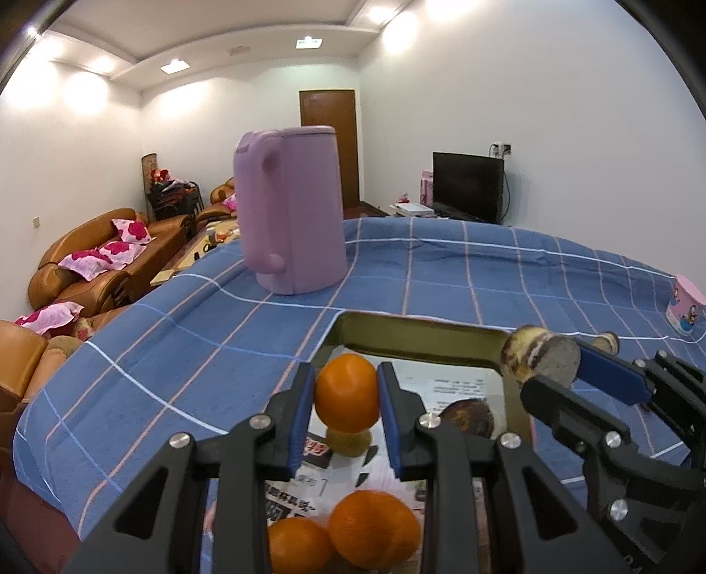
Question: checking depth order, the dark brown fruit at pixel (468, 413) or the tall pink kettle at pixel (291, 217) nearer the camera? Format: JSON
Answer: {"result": "dark brown fruit"}

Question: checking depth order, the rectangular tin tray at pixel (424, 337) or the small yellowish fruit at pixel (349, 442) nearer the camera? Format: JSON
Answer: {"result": "small yellowish fruit"}

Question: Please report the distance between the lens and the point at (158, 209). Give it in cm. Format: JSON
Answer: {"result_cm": 298.9}

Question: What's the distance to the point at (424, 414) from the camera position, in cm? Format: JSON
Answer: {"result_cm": 8.1}

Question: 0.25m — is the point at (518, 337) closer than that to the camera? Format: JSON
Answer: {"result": true}

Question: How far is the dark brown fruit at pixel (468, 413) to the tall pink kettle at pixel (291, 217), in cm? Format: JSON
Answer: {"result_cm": 27.4}

